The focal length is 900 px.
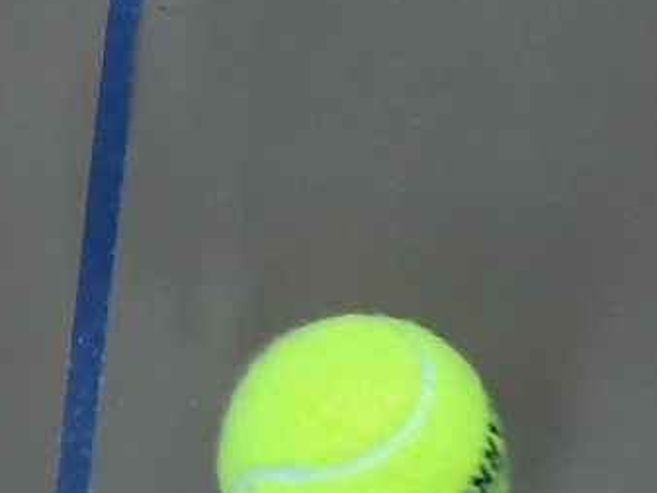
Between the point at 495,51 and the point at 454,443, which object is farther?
the point at 495,51

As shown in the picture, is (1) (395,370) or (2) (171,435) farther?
(2) (171,435)

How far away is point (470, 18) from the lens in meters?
0.243

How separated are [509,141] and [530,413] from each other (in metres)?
0.075

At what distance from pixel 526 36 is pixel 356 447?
120 mm

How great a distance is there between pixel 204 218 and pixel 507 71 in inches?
3.66

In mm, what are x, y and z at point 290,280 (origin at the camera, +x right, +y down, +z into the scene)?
(-11, 9, 253)

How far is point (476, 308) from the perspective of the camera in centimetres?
25.0

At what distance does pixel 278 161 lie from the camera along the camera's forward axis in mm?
250

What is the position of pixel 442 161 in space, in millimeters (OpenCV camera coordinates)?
(31, -23, 247)

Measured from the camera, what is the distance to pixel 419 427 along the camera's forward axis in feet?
0.647

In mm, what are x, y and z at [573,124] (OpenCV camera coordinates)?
(67, -33, 244)

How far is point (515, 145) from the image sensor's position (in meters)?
0.245

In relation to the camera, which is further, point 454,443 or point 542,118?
point 542,118

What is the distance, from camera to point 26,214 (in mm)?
257

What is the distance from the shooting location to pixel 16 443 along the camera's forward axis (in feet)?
0.865

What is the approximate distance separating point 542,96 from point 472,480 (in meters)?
0.105

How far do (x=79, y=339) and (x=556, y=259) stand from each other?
0.446 ft

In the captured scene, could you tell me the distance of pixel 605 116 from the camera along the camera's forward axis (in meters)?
0.243

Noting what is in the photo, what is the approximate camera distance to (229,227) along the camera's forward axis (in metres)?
0.253

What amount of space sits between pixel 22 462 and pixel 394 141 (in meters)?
0.141
